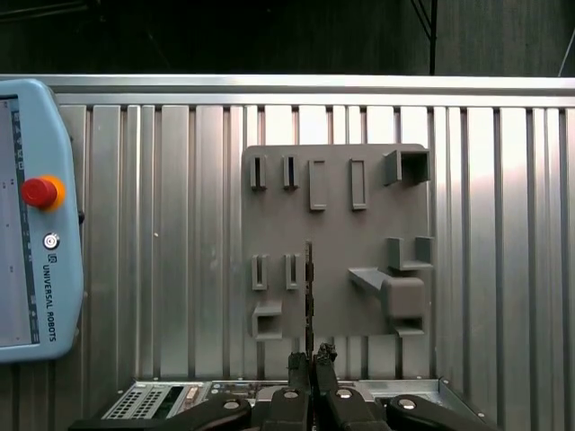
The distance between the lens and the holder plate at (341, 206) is 40.3 centimeters.
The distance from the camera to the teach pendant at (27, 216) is 36.7 centimeters.
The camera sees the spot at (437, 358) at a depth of 40.6 centimeters.
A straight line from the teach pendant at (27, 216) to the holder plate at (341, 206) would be 33.5 centimeters long.
